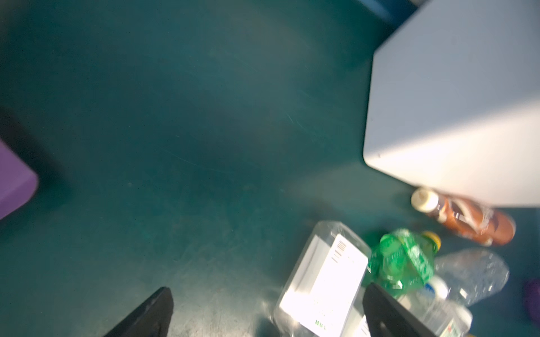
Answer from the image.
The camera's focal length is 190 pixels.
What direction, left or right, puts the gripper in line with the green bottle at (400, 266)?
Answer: right
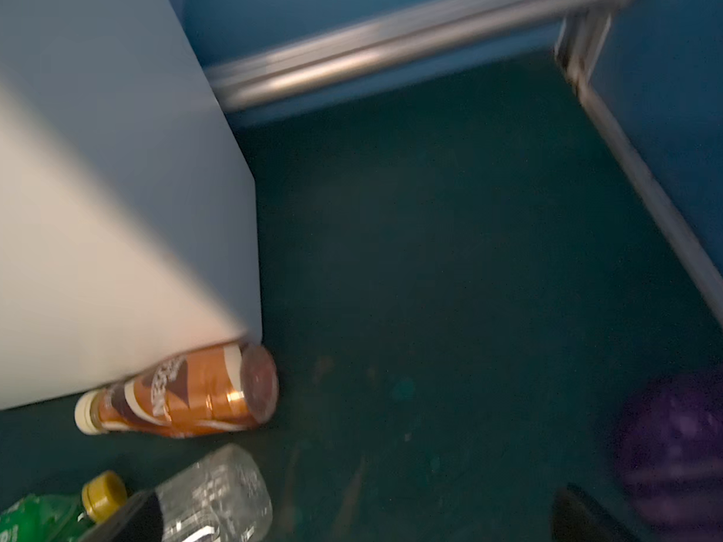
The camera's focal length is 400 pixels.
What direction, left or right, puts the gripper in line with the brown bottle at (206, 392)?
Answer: left
